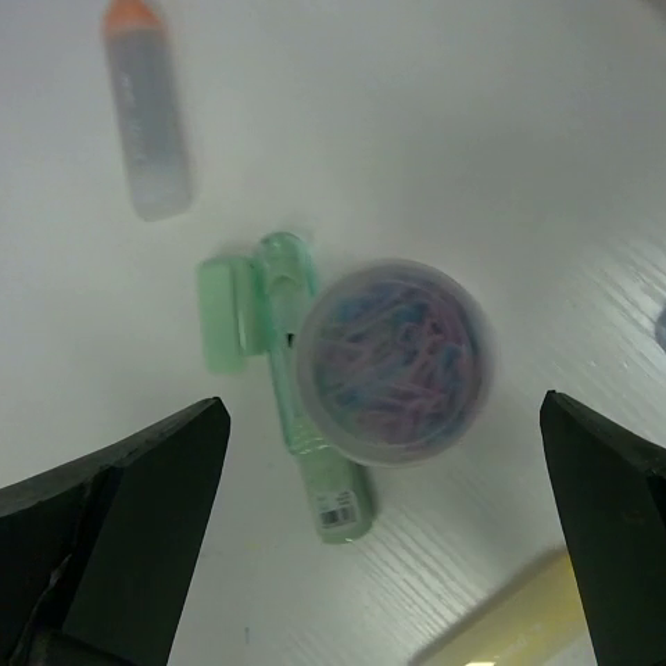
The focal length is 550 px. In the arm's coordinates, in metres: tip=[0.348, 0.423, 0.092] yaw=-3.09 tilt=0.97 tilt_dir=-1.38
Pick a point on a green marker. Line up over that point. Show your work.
Green marker: at (283, 276)
Where the gripper would land: (389, 406)
Offset right in the picture ≈ -0.049 m
Offset up in the picture ≈ 0.047 m
Picture right, in the arm's axes = (cos(yaw), sin(yaw)) = (cos(-3.09), sin(-3.09)) = (-0.999, -0.052)
Picture up, in the arm's axes = (-sin(yaw), cos(yaw)) = (0.052, -0.999)
Move = offset right × picture right + offset up × picture up = -0.049 × (-0.999, -0.052) + 0.047 × (0.052, -0.999) = (0.051, -0.044) m
Target = tip + move = (0.348, 0.423) + (0.051, -0.044) = (0.399, 0.379) m
Distance to move = √(0.051² + (-0.044)²) = 0.067 m
Lined up already (within 0.02 m)? 0.067 ≥ 0.02, so no
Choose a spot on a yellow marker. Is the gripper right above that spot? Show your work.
Yellow marker: at (533, 618)
Where the gripper would land: (389, 406)
Offset right in the picture ≈ 0.039 m
Offset up in the picture ≈ -0.074 m
Picture right, in the arm's axes = (cos(yaw), sin(yaw)) = (cos(-3.09), sin(-3.09)) = (-0.999, -0.052)
Picture up, in the arm's axes = (-sin(yaw), cos(yaw)) = (0.052, -0.999)
Move = offset right × picture right + offset up × picture up = 0.039 × (-0.999, -0.052) + (-0.074) × (0.052, -0.999) = (-0.043, 0.072) m
Target = tip + move = (0.348, 0.423) + (-0.043, 0.072) = (0.305, 0.495) m
Distance to move = √((-0.043)² + 0.072²) = 0.084 m
Lined up (within 0.02 m)? 0.084 ≥ 0.02, so no
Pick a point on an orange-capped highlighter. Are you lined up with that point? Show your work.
Orange-capped highlighter: at (142, 77)
Where the gripper would land: (389, 406)
Offset right in the picture ≈ -0.112 m
Offset up in the picture ≈ 0.134 m
Picture right, in the arm's axes = (cos(yaw), sin(yaw)) = (cos(-3.09), sin(-3.09)) = (-0.999, -0.052)
Picture up, in the arm's axes = (-sin(yaw), cos(yaw)) = (0.052, -0.999)
Move = offset right × picture right + offset up × picture up = -0.112 × (-0.999, -0.052) + 0.134 × (0.052, -0.999) = (0.119, -0.128) m
Target = tip + move = (0.348, 0.423) + (0.119, -0.128) = (0.467, 0.295) m
Distance to move = √(0.119² + (-0.128)²) = 0.175 m
Lined up (within 0.02 m)? 0.175 ≥ 0.02, so no
